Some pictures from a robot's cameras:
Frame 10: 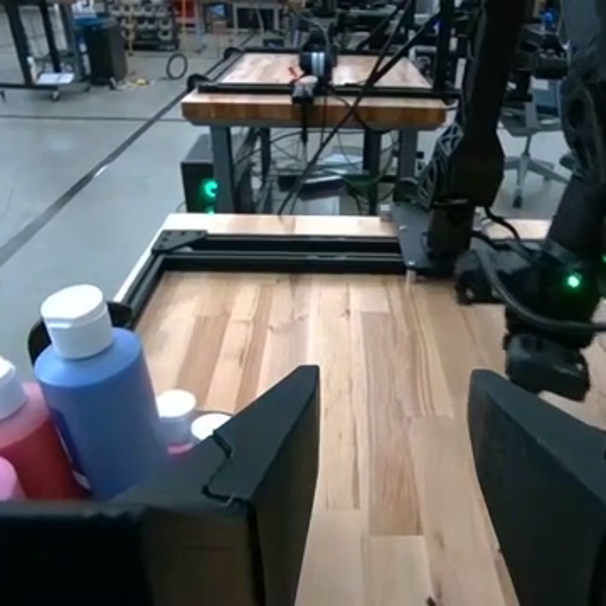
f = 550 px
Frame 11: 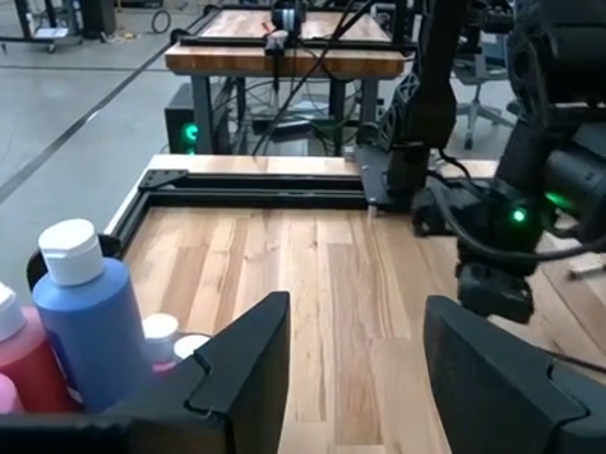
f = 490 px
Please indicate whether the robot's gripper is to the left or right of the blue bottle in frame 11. right
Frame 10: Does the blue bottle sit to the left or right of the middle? left
